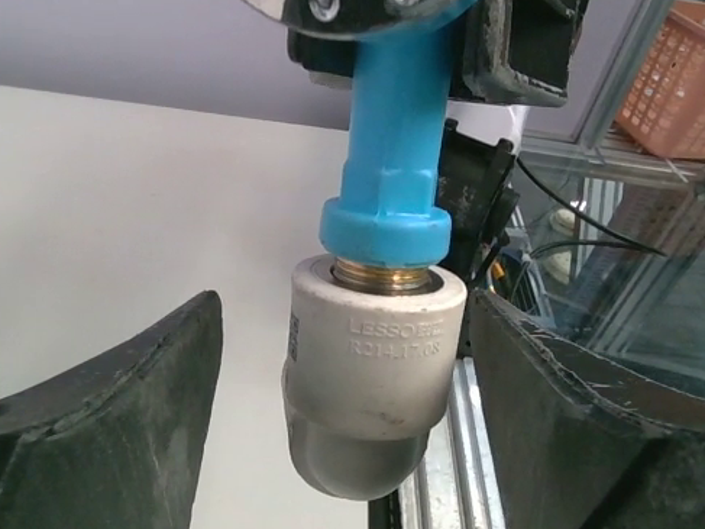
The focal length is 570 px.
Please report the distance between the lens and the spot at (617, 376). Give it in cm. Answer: 9.1 centimeters.
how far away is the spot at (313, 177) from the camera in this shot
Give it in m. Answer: 0.632 meters.
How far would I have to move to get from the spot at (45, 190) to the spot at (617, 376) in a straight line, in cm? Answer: 57.8 centimeters.
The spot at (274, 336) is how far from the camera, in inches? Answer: 18.3 inches.
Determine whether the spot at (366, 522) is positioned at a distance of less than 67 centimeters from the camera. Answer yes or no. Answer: Yes.
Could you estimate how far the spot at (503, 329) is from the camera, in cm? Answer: 11.7 centimeters.
